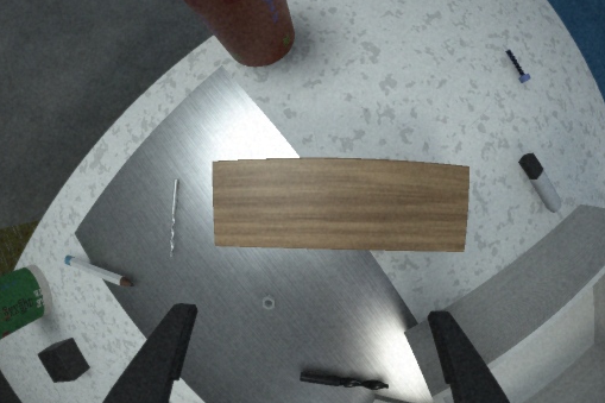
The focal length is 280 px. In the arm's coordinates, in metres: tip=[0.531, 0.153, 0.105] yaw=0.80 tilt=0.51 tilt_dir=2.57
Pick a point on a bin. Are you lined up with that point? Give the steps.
Bin: at (566, 342)
Where the gripper would land: (322, 250)
Offset right in the image: about 0.284 m
Offset up in the image: about -0.087 m
Image right, in the arm's axes = (cos(yaw), sin(yaw)) = (cos(0.80), sin(0.80)) = (0.697, 0.717)
Image up, in the arm's axes = (-sin(yaw), cos(yaw)) = (-0.717, 0.697)
Move = offset right * image right + offset up * image up = 0.284 * (0.697, 0.717) + (-0.087) * (-0.717, 0.697) = (0.260, 0.143) m
Goal = tip + move = (0.531, 0.153) + (0.260, 0.143) = (0.791, 0.296) m
Length of the move = sqrt(0.260^2 + 0.143^2) = 0.297 m
Lined up (within 0.02 m)? 0.297 >= 0.02, so no
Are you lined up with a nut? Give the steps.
Nut: at (269, 306)
Where the gripper would land: (322, 250)
Offset right in the image: about -0.039 m
Offset up in the image: about -0.048 m
Image right, in the arm's axes = (cos(yaw), sin(yaw)) = (cos(0.80), sin(0.80)) = (0.697, 0.717)
Image up, in the arm's axes = (-sin(yaw), cos(yaw)) = (-0.717, 0.697)
Move = offset right * image right + offset up * image up = -0.039 * (0.697, 0.717) + (-0.048) * (-0.717, 0.697) = (0.007, -0.061) m
Goal = tip + move = (0.531, 0.153) + (0.007, -0.061) = (0.538, 0.092) m
Length of the move = sqrt(0.007^2 + (-0.061)^2) = 0.061 m
Lined up (within 0.02 m)? 0.061 >= 0.02, so no
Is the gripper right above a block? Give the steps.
Block: at (340, 203)
Where the gripper would land: (322, 250)
Offset right in the image: about 0.010 m
Offset up in the image: about 0.037 m
Image right, in the arm's axes = (cos(yaw), sin(yaw)) = (cos(0.80), sin(0.80)) = (0.697, 0.717)
Image up, in the arm's axes = (-sin(yaw), cos(yaw)) = (-0.717, 0.697)
Move = offset right * image right + offset up * image up = 0.010 * (0.697, 0.717) + 0.037 * (-0.717, 0.697) = (-0.020, 0.033) m
Goal = tip + move = (0.531, 0.153) + (-0.020, 0.033) = (0.511, 0.186) m
Length of the move = sqrt((-0.020)^2 + 0.033^2) = 0.039 m
Lined up (within 0.02 m)? 0.039 >= 0.02, so no
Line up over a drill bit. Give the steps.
Drill bit: at (340, 381)
Where the gripper would land: (322, 250)
Offset right in the image: about 0.025 m
Offset up in the image: about -0.112 m
Image right, in the arm's axes = (cos(yaw), sin(yaw)) = (cos(0.80), sin(0.80)) = (0.697, 0.717)
Image up, in the arm's axes = (-sin(yaw), cos(yaw)) = (-0.717, 0.697)
Move = offset right * image right + offset up * image up = 0.025 * (0.697, 0.717) + (-0.112) * (-0.717, 0.697) = (0.098, -0.060) m
Goal = tip + move = (0.531, 0.153) + (0.098, -0.060) = (0.629, 0.093) m
Length of the move = sqrt(0.098^2 + (-0.060)^2) = 0.115 m
Lined up before moving (within 0.02 m)? 0.115 >= 0.02, so no
